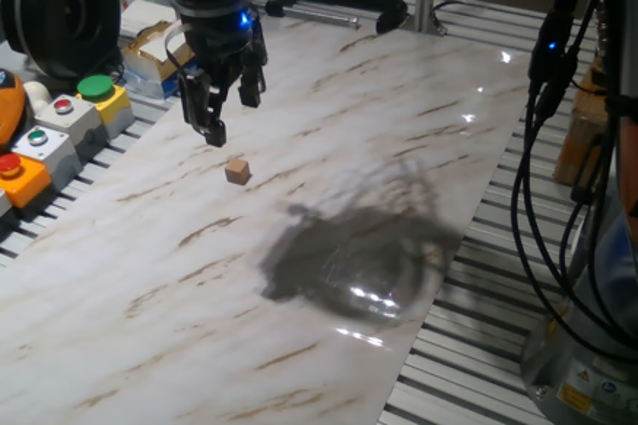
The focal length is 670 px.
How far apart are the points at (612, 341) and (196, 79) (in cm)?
51.7
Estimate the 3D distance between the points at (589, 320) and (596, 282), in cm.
4.0
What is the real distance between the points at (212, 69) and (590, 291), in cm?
47.2
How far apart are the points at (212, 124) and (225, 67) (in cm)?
6.8
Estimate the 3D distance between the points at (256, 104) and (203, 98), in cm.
13.1
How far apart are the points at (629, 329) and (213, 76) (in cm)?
51.6
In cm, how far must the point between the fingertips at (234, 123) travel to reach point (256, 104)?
4.4
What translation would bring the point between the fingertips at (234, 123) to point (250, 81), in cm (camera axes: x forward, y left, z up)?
-0.3, -2.1, 5.3
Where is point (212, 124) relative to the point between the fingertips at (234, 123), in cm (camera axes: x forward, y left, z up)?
-5.7, 1.8, -1.4
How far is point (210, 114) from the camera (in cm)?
78.0
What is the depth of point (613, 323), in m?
0.673
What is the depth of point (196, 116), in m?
0.772
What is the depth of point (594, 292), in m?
0.688
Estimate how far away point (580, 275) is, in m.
0.709
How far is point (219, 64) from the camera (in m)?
0.760
